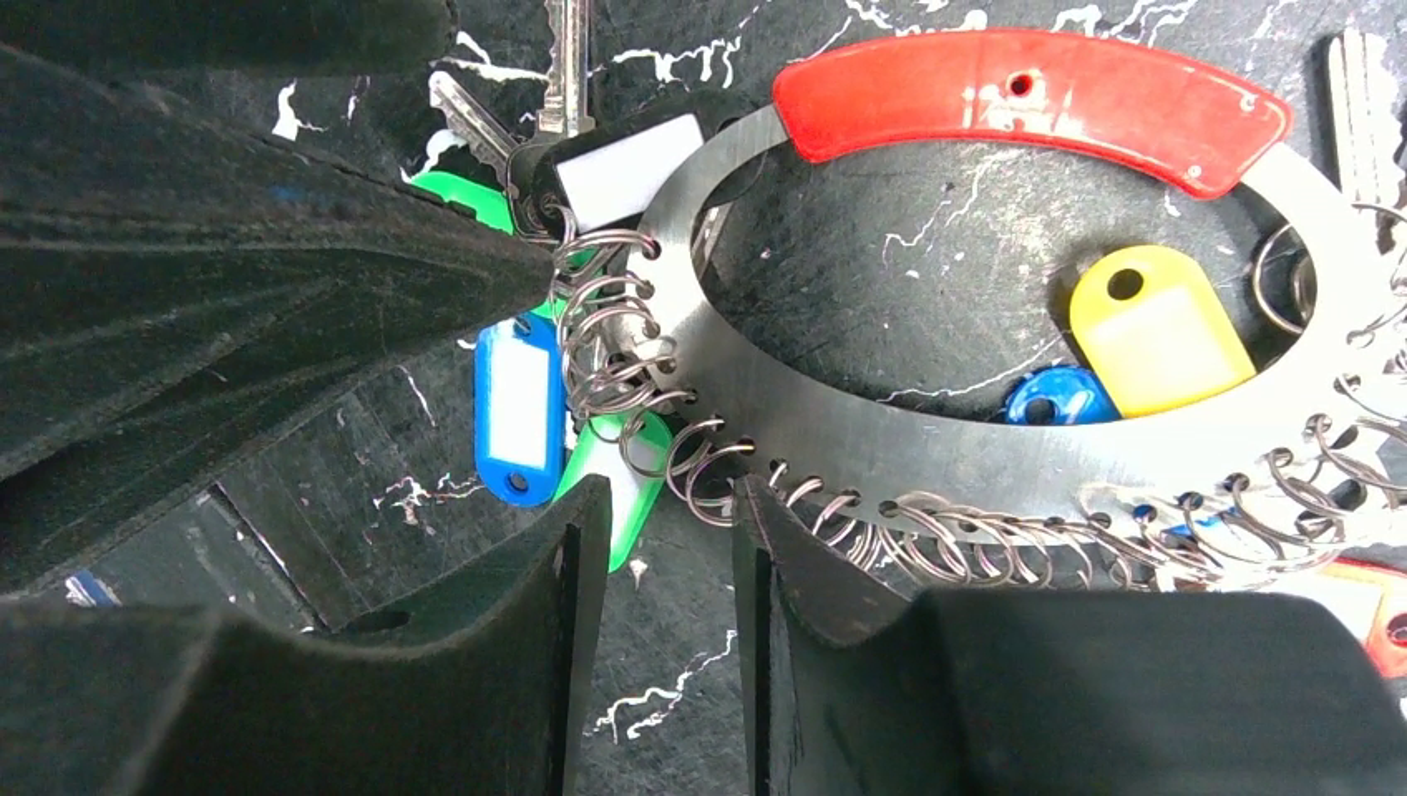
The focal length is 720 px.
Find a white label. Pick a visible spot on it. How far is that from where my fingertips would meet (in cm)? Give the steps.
Where the fingertips would meet: pixel (666, 490), depth ≈ 14.9 cm
White label: pixel (613, 178), depth ≈ 14.3 cm
Ahead = object depth - fingertip depth = 14.3 - 14.9 = -0.6 cm
Right of the fingertips ≈ -1.0 cm
Down from the fingertips ≈ -6.3 cm
Distance = √(ahead² + right² + down²) = √((-0.6)² + (-1.0)² + (-6.3)²) = 6.4 cm
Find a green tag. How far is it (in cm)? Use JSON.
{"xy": [657, 435], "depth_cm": 15.7}
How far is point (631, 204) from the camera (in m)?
0.14
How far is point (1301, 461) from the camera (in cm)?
12.9
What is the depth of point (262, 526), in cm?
20.0
